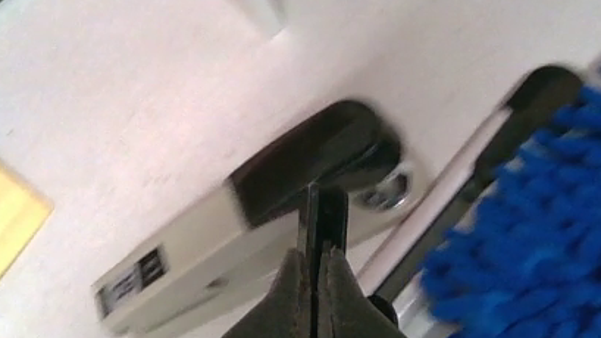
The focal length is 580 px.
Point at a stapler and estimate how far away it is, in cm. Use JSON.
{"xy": [209, 262], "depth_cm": 22.3}
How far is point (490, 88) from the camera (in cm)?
25.9
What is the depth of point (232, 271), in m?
0.239
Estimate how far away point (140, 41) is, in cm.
33.5
